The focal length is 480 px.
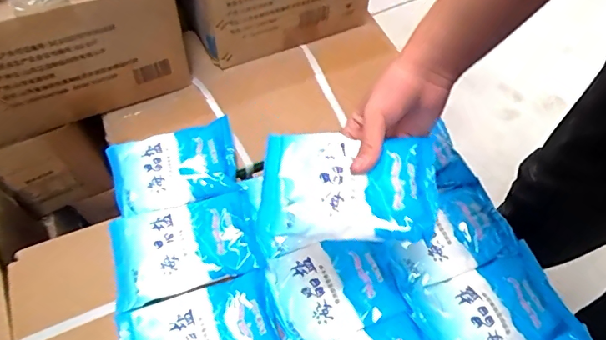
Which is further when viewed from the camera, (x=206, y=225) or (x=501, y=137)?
(x=501, y=137)

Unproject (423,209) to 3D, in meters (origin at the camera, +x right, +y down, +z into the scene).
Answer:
(0.112, 0.037, 0.439)

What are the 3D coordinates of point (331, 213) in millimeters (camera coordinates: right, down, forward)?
(26, 40, 432)

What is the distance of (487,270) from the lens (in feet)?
1.843

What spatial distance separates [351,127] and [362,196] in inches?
3.60

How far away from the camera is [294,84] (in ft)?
2.474

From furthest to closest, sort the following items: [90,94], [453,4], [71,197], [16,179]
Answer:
1. [71,197]
2. [16,179]
3. [90,94]
4. [453,4]

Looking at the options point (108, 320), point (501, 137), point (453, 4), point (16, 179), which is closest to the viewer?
point (453, 4)

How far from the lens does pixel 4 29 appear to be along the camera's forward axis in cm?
52.6

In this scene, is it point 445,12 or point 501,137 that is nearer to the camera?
point 445,12

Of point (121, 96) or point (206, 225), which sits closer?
point (206, 225)

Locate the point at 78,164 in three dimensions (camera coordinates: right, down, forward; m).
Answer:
(-0.356, -0.009, 0.756)

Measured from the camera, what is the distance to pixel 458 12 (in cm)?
42.8

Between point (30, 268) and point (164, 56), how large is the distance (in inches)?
12.43

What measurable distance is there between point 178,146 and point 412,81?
1.079 ft

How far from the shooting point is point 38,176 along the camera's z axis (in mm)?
724

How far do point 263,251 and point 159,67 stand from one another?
0.295 metres

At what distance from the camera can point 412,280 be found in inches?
21.82

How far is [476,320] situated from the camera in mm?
522

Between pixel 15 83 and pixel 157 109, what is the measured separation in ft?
0.603

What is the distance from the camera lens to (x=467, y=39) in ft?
1.422

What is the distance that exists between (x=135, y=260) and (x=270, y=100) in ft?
1.053

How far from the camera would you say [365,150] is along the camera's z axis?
45.3 cm
